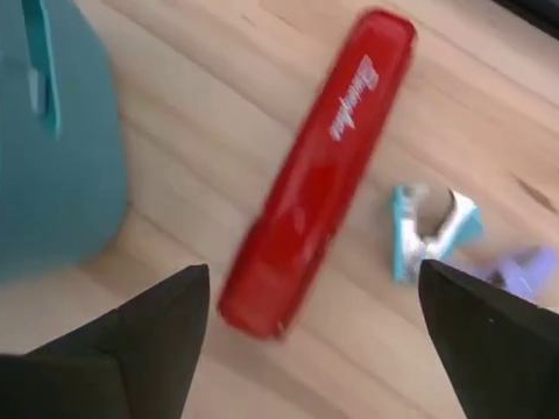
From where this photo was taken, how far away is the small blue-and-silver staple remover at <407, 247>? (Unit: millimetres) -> ~201mm.
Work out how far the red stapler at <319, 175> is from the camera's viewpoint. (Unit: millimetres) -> ~166mm.
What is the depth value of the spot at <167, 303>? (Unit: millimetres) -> ~75mm.
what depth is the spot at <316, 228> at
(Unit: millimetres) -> ~168mm.
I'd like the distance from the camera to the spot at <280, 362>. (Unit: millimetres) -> ~218mm.
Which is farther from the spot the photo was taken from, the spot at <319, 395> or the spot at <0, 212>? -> The spot at <319, 395>.
